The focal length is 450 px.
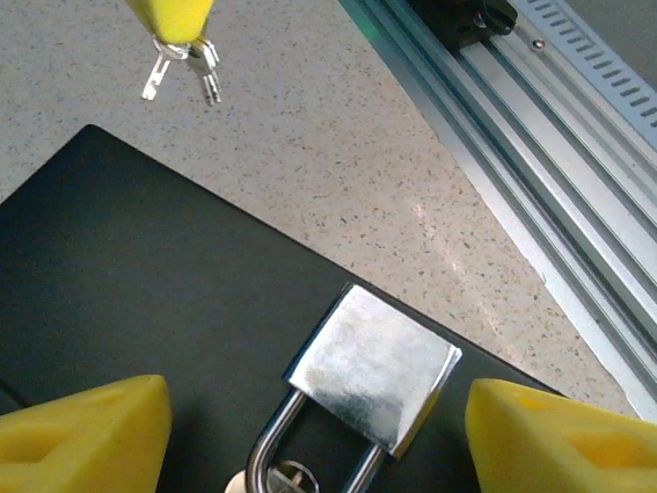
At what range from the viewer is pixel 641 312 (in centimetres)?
29.2

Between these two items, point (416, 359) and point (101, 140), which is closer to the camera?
point (416, 359)

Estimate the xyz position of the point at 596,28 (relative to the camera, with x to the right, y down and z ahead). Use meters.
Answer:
(0.234, -0.191, 0.397)

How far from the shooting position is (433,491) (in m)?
0.10

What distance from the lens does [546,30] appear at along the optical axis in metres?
0.39

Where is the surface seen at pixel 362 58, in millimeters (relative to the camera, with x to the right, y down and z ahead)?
(28, -160, 383)

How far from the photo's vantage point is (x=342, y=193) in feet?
1.08

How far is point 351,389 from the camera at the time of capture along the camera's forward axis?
9.6cm

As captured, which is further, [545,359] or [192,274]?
[545,359]

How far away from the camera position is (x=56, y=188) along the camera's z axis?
13.1 centimetres

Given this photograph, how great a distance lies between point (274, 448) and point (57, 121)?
37.2 cm

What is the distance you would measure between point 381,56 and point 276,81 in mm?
98

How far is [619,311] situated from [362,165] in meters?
0.20

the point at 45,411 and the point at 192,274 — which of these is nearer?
the point at 45,411

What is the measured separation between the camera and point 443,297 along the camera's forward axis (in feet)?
0.97

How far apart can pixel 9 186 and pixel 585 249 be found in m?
0.42

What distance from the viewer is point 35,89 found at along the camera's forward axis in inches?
14.77

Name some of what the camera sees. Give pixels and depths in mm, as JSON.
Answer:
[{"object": "padlock", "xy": [372, 369], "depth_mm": 97}]
